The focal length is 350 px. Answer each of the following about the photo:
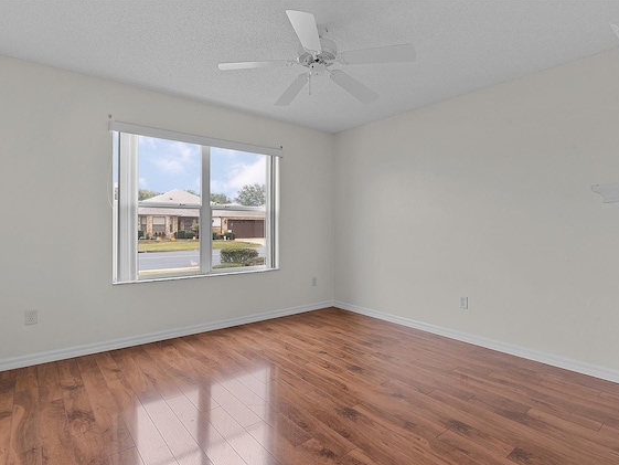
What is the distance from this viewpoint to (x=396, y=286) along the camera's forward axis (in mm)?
4106

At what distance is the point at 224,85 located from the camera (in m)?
3.28

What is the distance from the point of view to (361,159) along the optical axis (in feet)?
14.9

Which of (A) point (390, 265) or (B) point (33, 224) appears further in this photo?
(A) point (390, 265)

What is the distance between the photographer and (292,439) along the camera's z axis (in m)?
1.88

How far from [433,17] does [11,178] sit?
10.9ft

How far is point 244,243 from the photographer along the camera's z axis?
13.9 ft

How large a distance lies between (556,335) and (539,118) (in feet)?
5.95

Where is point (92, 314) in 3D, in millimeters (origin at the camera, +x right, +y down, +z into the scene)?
(-1924, 723, 3143)

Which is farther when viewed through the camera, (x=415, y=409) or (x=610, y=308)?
(x=610, y=308)

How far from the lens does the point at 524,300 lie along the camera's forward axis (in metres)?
3.02

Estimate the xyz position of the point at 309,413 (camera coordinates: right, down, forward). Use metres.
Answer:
(0.00, 1.10, 2.13)

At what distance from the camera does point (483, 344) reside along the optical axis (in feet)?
10.7

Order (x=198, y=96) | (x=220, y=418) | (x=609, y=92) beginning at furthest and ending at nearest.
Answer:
(x=198, y=96) → (x=609, y=92) → (x=220, y=418)

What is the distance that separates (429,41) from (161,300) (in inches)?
129

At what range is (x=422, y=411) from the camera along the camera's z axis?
7.02 ft

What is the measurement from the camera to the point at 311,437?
6.18 ft

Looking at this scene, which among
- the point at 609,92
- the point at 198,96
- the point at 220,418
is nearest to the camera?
the point at 220,418

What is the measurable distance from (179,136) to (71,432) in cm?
264

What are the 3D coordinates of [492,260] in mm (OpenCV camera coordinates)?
(1723, 259, 3241)

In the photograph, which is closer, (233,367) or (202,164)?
(233,367)

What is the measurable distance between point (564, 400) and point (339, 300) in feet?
9.64

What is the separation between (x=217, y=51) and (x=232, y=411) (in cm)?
252
